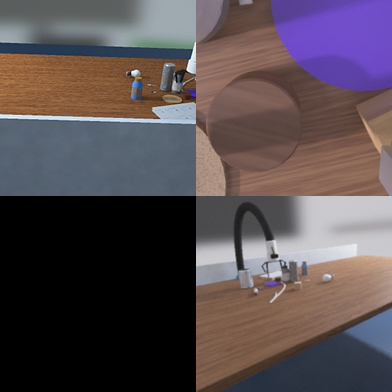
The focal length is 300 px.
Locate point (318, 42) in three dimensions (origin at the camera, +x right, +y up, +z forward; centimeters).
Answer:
(1.2, 2.8, 15.0)

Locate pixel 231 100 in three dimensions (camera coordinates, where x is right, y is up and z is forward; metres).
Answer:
(-0.028, -0.001, 0.136)

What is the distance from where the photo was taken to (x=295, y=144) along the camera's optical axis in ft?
0.462

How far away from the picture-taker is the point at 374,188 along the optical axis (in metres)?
0.173

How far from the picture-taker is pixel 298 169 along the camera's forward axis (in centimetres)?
17.0

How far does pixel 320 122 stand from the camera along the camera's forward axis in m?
0.164

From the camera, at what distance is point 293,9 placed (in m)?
0.146

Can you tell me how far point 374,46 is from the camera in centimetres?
15.0

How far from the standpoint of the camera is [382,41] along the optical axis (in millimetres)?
150

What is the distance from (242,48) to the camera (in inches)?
6.07

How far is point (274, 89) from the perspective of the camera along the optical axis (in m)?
0.135
